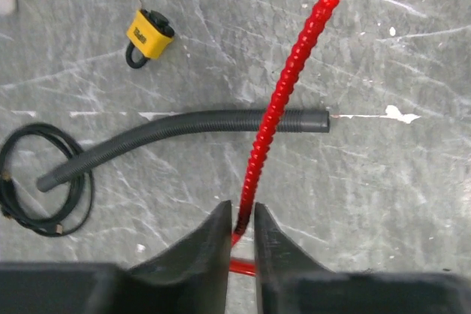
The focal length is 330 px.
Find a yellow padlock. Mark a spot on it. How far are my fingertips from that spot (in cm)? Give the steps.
Where the fingertips would meet: at (243, 207), depth ≈ 14.9 cm
Yellow padlock: at (150, 31), depth ≈ 36.7 cm
Forward = object depth - fingertip depth = 36.7 - 14.9 = 21.8 cm
Right of the fingertips ≈ -11.5 cm
Down from the fingertips ≈ -17.4 cm
Straight-line distance = √(forward² + right² + down²) = √(21.8² + (-11.5)² + (-17.4)²) = 30.2 cm
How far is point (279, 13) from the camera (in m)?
0.353
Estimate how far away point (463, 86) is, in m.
0.312
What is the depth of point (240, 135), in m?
0.381
